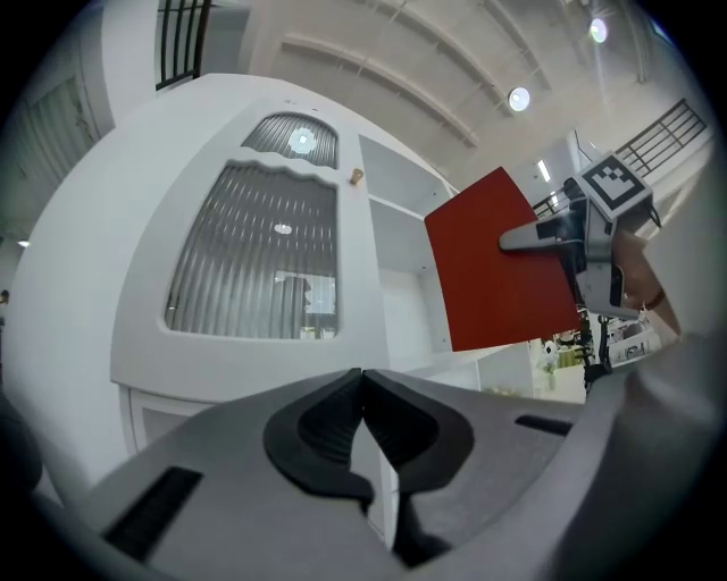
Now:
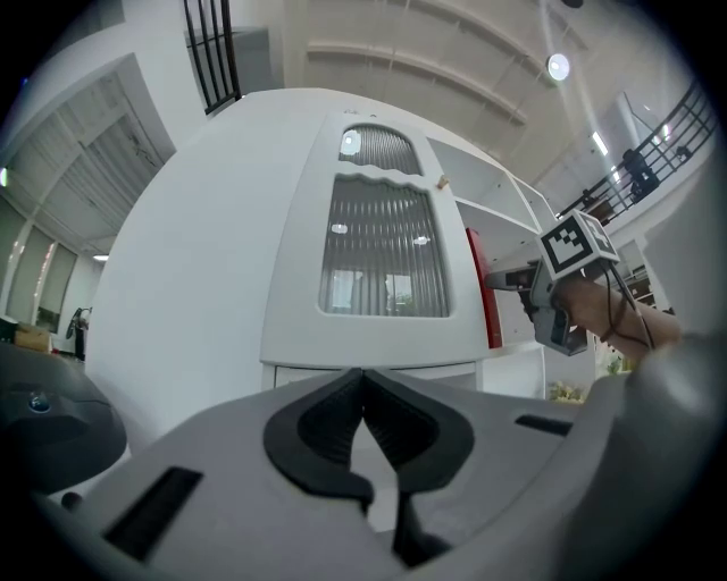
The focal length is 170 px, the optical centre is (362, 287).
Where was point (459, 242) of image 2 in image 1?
[362, 244]
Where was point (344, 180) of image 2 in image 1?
[236, 168]
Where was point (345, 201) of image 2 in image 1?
[233, 192]
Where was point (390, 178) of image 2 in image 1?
[291, 168]
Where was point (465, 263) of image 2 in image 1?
[365, 270]
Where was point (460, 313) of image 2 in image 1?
[350, 333]
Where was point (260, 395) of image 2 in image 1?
on the gripper
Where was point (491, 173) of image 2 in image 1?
[427, 181]
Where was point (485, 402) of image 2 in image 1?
on the gripper
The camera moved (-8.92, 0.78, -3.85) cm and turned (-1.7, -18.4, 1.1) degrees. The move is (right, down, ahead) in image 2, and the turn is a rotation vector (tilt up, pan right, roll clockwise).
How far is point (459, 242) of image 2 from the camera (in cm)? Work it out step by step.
Match in image 1: (362, 244)
Lens distortion: too large to triangulate
Depth ≈ 26.1 cm
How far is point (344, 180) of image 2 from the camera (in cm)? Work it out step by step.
Match in image 1: (236, 168)
Lens distortion: too large to triangulate
Depth ≈ 27.6 cm
